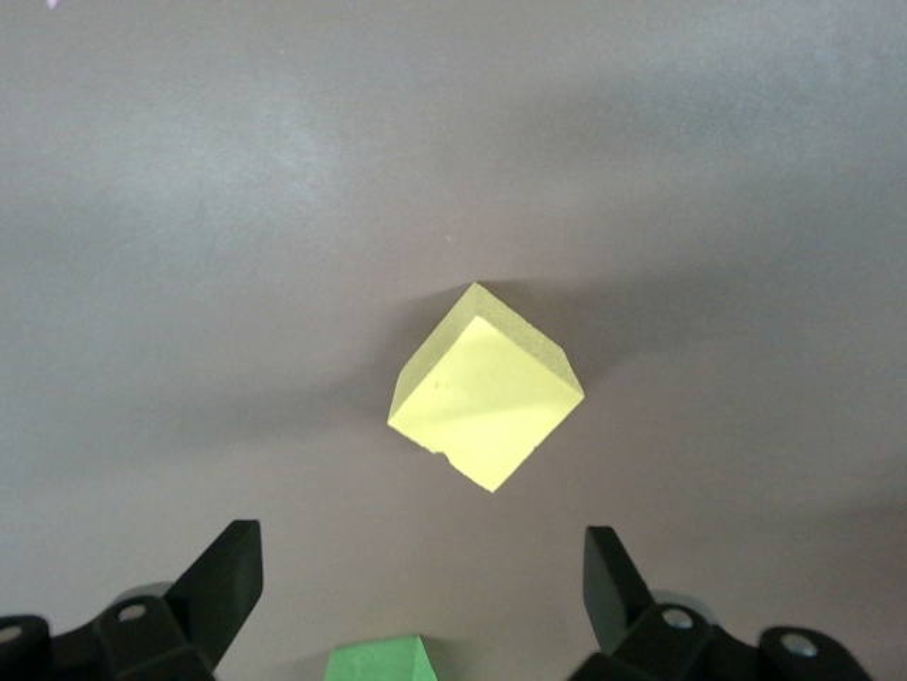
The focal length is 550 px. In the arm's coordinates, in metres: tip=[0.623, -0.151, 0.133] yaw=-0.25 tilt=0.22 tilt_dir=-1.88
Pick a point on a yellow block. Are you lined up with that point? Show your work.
Yellow block: pixel (486, 389)
Going straight down, the gripper lands at: (436, 433)
Gap right in the picture ≈ 0.021 m
Gap up in the picture ≈ 0.021 m
Picture right, in the arm's axes = (cos(yaw), sin(yaw)) = (cos(-0.25), sin(-0.25)) = (0.969, -0.247)
Picture up, in the arm's axes = (-sin(yaw), cos(yaw)) = (0.247, 0.969)
Move = gap right × picture right + gap up × picture up = 0.021 × (0.969, -0.247) + 0.021 × (0.247, 0.969) = (0.026, 0.015) m
Target = tip + move = (0.623, -0.151) + (0.026, 0.015) = (0.649, -0.136) m
Length of the move = √(0.026² + 0.015²) = 0.030 m
Lined up (within 0.02 m)? 0.030 ≥ 0.02, so no
